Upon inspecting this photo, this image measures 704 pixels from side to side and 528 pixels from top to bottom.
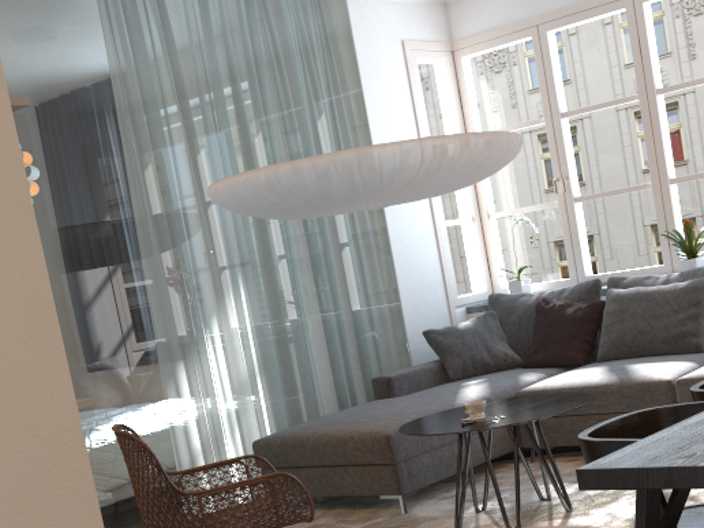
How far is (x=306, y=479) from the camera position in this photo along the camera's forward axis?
5998 mm

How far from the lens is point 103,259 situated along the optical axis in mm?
5997

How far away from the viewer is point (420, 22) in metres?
8.01

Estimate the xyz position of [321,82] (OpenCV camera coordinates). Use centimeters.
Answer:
(-17, -104, 726)

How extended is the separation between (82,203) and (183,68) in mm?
1001

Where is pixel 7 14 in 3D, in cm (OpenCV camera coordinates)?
(-154, -111, 584)

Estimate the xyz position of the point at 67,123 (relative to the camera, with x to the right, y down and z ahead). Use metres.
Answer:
(-1.32, -0.64, 5.98)

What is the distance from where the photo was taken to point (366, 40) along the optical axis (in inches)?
299

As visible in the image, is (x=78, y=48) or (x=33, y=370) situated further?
(x=78, y=48)

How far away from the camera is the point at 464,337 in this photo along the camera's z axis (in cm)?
714

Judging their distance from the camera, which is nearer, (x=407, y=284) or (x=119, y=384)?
(x=119, y=384)

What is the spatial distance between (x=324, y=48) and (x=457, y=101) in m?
1.22

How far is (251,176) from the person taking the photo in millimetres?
5156

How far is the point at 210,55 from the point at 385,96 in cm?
136

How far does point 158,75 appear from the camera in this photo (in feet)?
21.0

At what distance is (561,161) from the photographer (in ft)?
25.3

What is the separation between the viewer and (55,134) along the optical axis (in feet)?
19.4

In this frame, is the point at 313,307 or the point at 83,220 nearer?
the point at 83,220

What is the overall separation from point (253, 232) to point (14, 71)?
150 cm

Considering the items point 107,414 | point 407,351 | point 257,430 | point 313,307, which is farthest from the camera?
point 407,351

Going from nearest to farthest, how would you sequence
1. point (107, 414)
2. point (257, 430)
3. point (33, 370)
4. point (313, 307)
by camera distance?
point (33, 370)
point (107, 414)
point (257, 430)
point (313, 307)

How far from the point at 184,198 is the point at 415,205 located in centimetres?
181

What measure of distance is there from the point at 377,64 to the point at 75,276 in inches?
103
